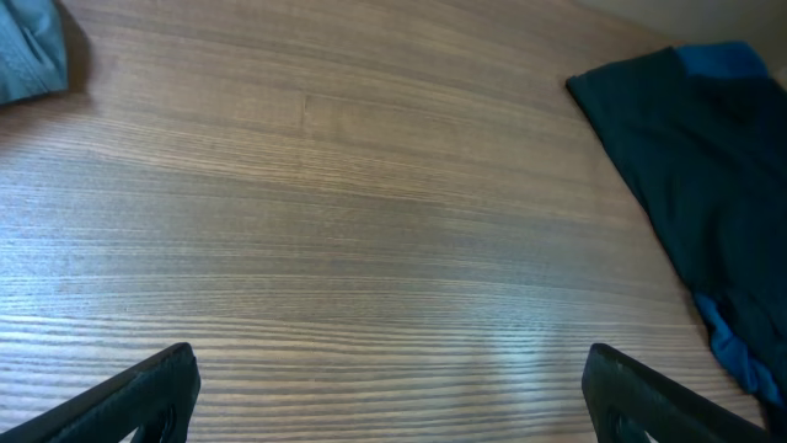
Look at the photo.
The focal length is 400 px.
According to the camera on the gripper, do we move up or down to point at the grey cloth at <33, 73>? Up.
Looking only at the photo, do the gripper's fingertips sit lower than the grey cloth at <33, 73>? Yes.
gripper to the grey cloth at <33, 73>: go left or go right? Left.
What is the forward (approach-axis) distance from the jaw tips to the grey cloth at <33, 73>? Around 22.8 centimetres.
